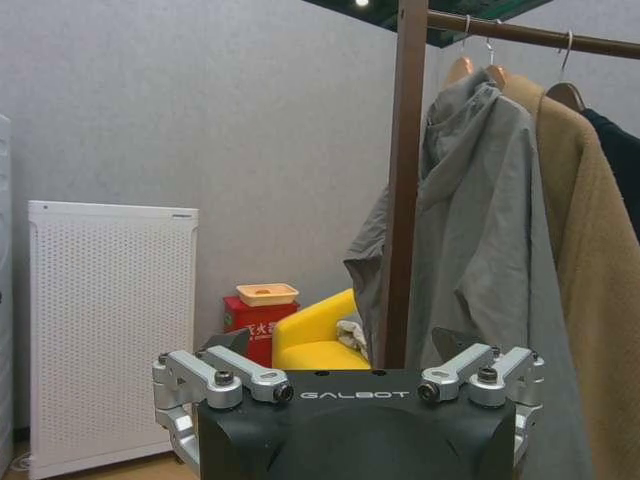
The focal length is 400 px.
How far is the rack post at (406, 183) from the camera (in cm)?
57.1
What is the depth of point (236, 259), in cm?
209.7
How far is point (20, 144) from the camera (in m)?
1.609
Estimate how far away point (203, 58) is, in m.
1.897
